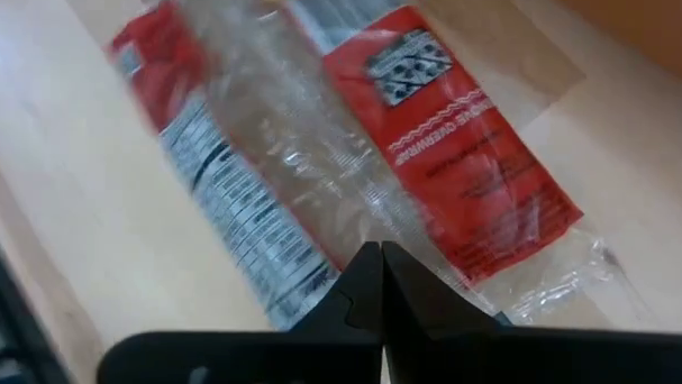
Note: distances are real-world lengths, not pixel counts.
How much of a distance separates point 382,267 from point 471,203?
0.037 meters

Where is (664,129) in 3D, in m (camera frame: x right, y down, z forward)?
(0.096, -0.019, 0.108)

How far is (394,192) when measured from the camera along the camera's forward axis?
11.1cm

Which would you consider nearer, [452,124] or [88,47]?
[452,124]

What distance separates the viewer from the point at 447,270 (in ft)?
0.357

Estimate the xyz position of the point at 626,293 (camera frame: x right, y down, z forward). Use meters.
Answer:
(0.085, 0.030, 0.107)

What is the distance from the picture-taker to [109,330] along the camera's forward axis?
0.147 metres

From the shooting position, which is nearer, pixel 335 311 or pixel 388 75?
pixel 335 311

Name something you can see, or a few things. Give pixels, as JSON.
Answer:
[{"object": "clear wrapper", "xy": [349, 161]}]

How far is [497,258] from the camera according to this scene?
10.8 centimetres

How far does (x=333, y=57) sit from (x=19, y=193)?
154 millimetres

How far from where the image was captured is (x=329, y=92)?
0.115 meters

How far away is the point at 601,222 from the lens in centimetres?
11.0

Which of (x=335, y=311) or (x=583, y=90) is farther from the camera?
(x=583, y=90)

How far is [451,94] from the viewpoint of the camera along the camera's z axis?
0.109m

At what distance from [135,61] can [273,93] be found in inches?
2.12

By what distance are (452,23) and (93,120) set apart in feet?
0.484

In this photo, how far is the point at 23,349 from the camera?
154 mm
